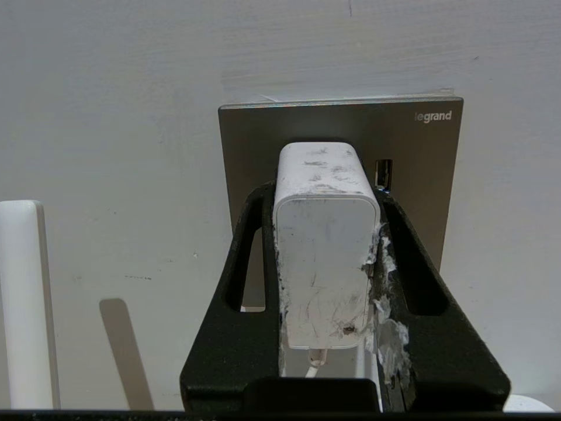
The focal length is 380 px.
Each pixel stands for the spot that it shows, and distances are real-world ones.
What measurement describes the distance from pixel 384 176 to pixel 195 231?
0.298 feet

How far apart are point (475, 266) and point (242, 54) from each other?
0.141 meters

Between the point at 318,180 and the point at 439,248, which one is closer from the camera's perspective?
the point at 318,180

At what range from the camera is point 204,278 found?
193 mm

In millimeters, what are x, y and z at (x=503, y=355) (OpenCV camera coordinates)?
(113, 74, 192)

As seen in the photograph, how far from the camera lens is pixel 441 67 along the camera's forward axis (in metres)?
0.151

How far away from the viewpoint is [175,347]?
0.684ft

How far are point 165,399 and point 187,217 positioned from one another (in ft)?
0.381

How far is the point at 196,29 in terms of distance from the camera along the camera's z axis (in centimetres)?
15.3

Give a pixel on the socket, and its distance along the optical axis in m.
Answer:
[416,152], 0.154 m

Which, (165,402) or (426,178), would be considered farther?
(165,402)

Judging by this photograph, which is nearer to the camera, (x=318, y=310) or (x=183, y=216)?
(x=318, y=310)

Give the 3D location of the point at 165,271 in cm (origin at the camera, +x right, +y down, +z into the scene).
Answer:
(-5.8, 3.0, 19.3)

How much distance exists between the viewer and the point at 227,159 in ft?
0.528

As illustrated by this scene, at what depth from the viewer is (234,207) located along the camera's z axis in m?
0.167

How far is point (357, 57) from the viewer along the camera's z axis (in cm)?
15.2

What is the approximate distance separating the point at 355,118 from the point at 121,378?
19.2cm

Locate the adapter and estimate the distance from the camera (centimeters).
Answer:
(325,251), 11.4 centimeters

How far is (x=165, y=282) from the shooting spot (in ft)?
0.641
